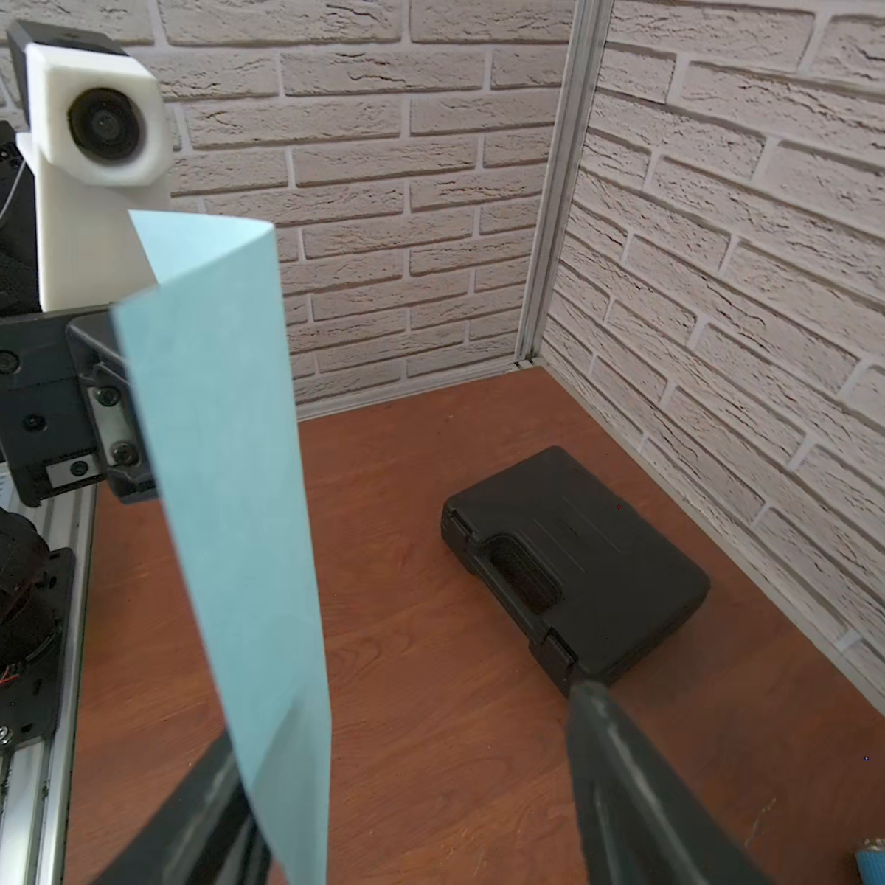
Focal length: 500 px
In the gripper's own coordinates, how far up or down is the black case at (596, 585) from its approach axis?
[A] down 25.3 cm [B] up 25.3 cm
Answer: [A]
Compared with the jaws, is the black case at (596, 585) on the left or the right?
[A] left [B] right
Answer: [B]
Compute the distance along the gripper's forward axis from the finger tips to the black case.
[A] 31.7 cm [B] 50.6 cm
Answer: [A]
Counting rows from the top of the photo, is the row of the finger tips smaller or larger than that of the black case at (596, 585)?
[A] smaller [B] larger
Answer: [B]
